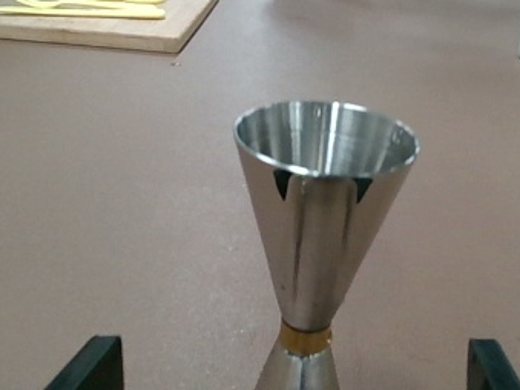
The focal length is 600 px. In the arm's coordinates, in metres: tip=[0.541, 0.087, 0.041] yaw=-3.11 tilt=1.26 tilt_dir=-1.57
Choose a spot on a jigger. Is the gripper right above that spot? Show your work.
Jigger: pixel (310, 289)
Going straight down, the gripper lands at: (298, 349)
Offset right in the image ≈ 0.002 m
Offset up in the image ≈ -0.003 m
Image right, in the arm's axes = (cos(yaw), sin(yaw)) = (cos(-3.11), sin(-3.11)) = (-1.000, -0.032)
Image up, in the arm's axes = (-sin(yaw), cos(yaw)) = (0.032, -1.000)
Move = offset right × image right + offset up × image up = 0.002 × (-1.000, -0.032) + (-0.003) × (0.032, -1.000) = (-0.002, 0.003) m
Target = tip + move = (0.541, 0.087) + (-0.002, 0.003) = (0.539, 0.090) m
Length of the move = √((-0.002)² + 0.003²) = 0.004 m
Lined up (within 0.02 m)? 0.004 < 0.02, so yes
